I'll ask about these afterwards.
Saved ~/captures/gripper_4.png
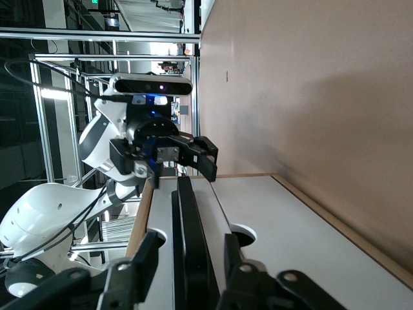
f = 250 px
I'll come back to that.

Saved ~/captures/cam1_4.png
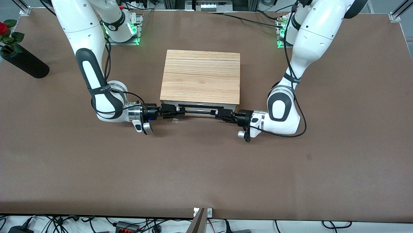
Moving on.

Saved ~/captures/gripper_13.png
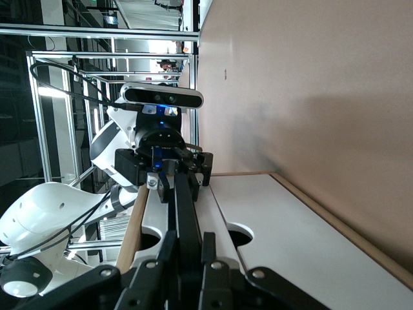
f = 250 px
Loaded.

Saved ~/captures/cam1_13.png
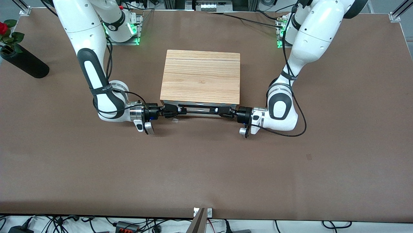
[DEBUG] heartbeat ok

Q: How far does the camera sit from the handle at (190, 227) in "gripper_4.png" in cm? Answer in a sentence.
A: Seen from the camera, the handle at (190, 227) in "gripper_4.png" lies at a depth of 17 cm.
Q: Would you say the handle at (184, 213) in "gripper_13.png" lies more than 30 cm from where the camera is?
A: No
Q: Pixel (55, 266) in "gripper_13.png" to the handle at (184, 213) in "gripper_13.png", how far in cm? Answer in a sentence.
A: Going straight from pixel (55, 266) in "gripper_13.png" to the handle at (184, 213) in "gripper_13.png" covers 50 cm.
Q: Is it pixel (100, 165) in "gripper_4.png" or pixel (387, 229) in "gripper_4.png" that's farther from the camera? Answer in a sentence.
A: Of the two, pixel (100, 165) in "gripper_4.png" and pixel (387, 229) in "gripper_4.png", the farther is pixel (100, 165) in "gripper_4.png".
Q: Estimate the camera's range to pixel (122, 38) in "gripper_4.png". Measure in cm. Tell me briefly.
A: The depth of pixel (122, 38) in "gripper_4.png" is 124 cm.
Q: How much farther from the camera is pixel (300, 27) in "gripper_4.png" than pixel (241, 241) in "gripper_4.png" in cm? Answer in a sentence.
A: How much farther pixel (300, 27) in "gripper_4.png" is than pixel (241, 241) in "gripper_4.png" from the camera: 9 cm.
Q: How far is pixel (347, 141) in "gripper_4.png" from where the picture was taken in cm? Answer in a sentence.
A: The image puts pixel (347, 141) in "gripper_4.png" at a depth of 23 cm.
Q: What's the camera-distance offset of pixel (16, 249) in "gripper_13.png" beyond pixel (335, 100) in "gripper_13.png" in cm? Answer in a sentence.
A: The depth offset of pixel (16, 249) in "gripper_13.png" relative to pixel (335, 100) in "gripper_13.png" is 23 cm.
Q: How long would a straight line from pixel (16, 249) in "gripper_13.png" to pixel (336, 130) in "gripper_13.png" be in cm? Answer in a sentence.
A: The distance of pixel (16, 249) in "gripper_13.png" from pixel (336, 130) in "gripper_13.png" is about 59 cm.
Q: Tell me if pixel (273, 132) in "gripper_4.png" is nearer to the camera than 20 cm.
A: No
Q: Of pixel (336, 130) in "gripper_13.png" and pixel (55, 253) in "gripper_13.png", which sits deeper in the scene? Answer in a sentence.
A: Measured from the camera, the farther of pixel (336, 130) in "gripper_13.png" and pixel (55, 253) in "gripper_13.png" is pixel (55, 253) in "gripper_13.png".
